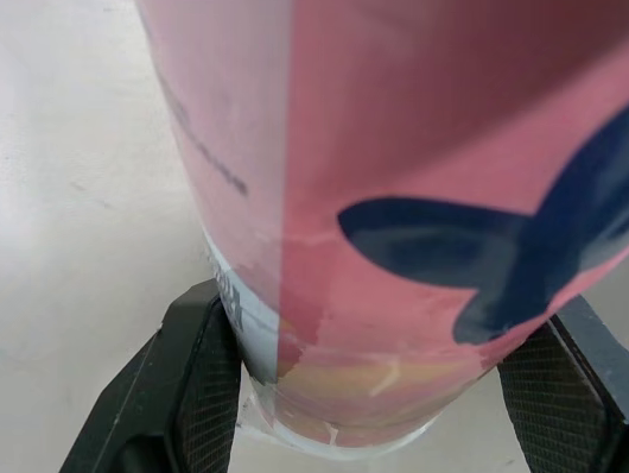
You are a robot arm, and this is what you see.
In this picture, how far from the camera is pixel 493,76? Use m.
Answer:
0.044 metres, roughly.
Compared to pixel 106,454, how much farther from the lens is pixel 118,272? Use m.
Answer:
Estimated 0.059 metres.
Pixel 118,272 to pixel 182,373, how far? Use m.
Answer:
Roughly 0.062 metres in a straight line.
Identify whichever of pixel 126,221 and pixel 521,164 lies farther from the camera.
Answer:
Pixel 126,221.
Distance from camera: which is greater, pixel 359,51 or pixel 182,373?
Answer:
Pixel 182,373, by depth.
what's the real distance pixel 493,76 to pixel 521,164
Use m.
Answer:
Approximately 0.011 metres.
